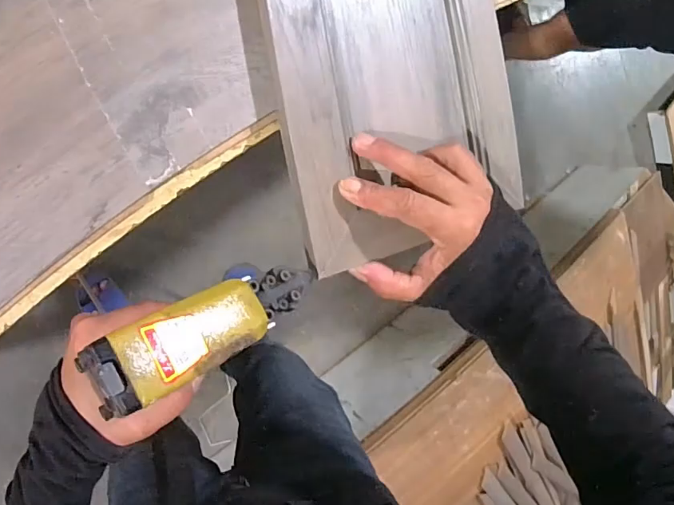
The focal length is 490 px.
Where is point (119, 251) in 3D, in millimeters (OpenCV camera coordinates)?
(-481, -2, 1011)

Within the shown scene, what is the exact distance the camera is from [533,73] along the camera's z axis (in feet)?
5.110

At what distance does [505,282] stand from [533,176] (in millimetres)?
1498

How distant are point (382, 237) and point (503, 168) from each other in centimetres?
13.0

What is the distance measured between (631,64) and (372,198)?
217.1cm

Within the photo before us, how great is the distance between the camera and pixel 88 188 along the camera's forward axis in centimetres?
25.8

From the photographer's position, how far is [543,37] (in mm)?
1044

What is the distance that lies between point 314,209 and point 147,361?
0.141 metres

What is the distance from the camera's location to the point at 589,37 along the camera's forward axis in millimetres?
950

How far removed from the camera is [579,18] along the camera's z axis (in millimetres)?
936

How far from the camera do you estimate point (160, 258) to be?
40.34 inches

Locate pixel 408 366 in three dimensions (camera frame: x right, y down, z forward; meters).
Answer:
(0.176, 0.286, 1.206)

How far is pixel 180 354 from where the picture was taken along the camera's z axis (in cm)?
22.9

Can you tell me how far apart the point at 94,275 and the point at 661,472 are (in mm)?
1049

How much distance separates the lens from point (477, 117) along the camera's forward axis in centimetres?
36.3

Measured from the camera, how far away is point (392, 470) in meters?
1.048

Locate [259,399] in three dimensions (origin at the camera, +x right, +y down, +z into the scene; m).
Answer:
(-0.110, 0.206, 0.665)
